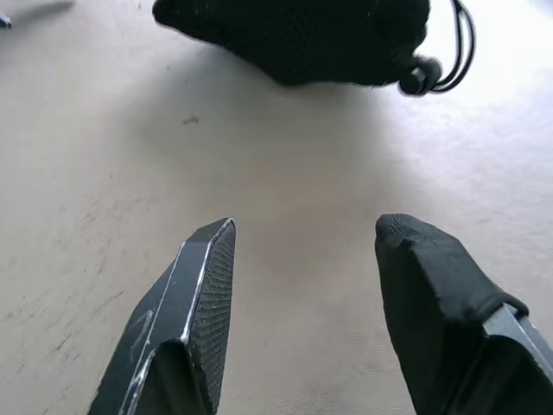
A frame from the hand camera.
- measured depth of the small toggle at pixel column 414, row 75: 16.7 cm
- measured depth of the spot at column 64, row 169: 18.2 cm
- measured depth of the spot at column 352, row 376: 10.7 cm
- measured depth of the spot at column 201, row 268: 7.0 cm
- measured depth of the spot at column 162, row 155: 18.0 cm
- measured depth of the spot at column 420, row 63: 16.6 cm
